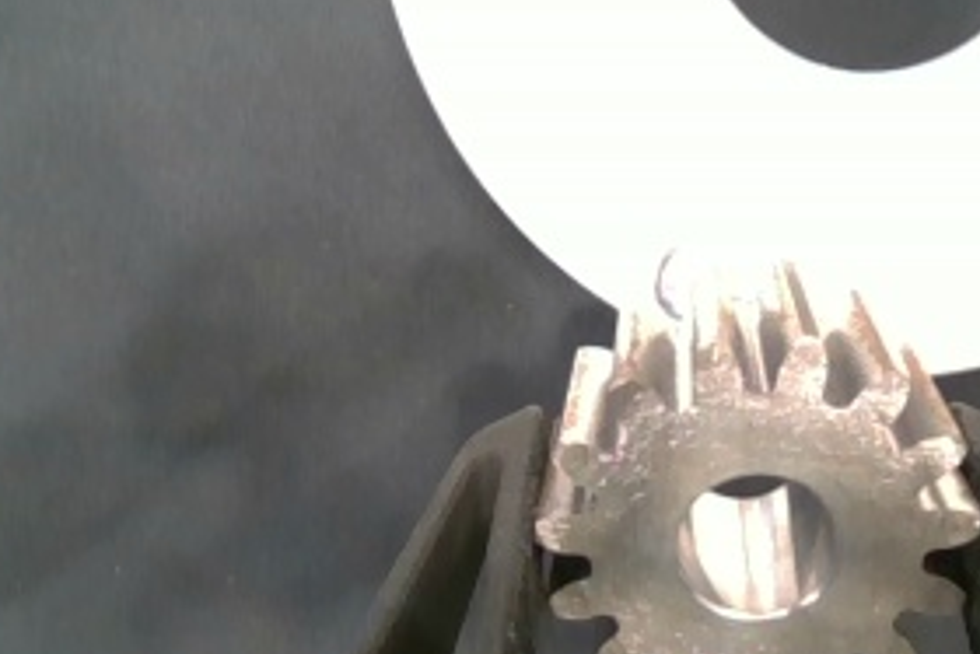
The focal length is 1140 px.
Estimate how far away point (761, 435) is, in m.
0.101
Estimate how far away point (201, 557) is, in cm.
21.2
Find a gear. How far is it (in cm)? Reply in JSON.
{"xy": [778, 536], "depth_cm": 11.8}
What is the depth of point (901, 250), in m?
0.164
